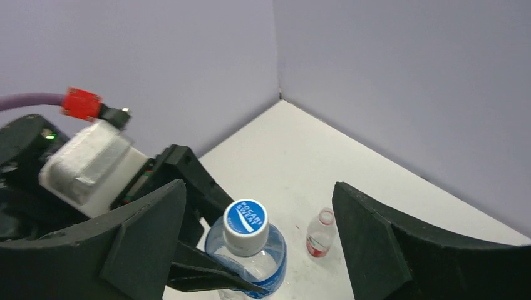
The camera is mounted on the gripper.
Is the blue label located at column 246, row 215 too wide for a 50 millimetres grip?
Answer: No
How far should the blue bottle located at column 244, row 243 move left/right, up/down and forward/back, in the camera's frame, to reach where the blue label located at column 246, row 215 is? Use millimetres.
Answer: Right 1 millimetre, up 18 millimetres, forward 3 millimetres
